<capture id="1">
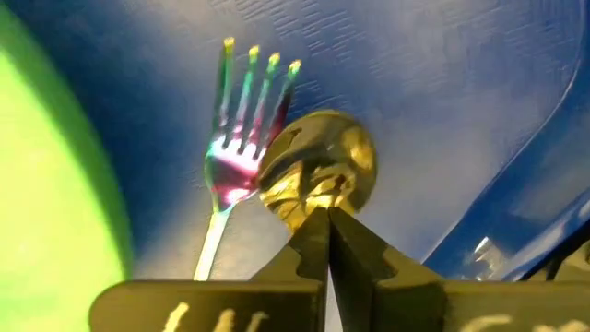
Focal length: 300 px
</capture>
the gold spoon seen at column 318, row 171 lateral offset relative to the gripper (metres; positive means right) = -0.003
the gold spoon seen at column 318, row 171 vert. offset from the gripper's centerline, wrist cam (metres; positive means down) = -0.017
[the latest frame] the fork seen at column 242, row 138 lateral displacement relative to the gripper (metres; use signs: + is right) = -0.031
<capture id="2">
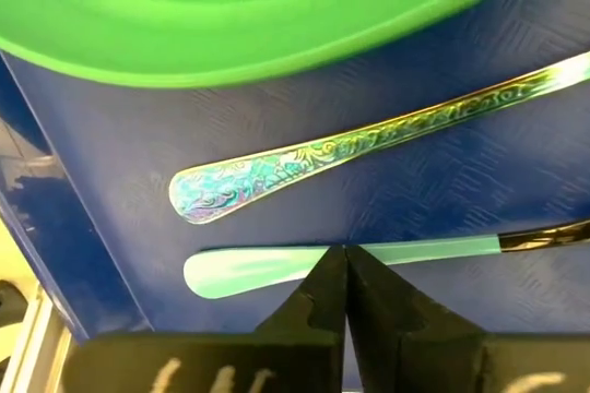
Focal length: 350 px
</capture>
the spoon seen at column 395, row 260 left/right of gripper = right
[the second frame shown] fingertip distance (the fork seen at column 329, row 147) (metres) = 0.034
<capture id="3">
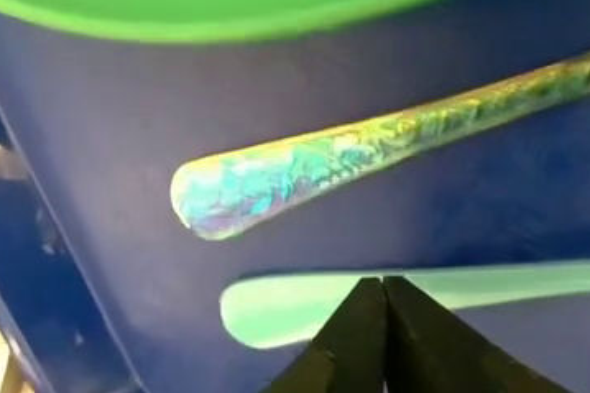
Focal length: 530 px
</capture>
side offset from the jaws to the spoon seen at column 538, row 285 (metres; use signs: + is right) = 0.035
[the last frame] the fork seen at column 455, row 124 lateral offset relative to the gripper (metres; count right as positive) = 0.015
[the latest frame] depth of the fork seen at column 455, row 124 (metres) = 0.107
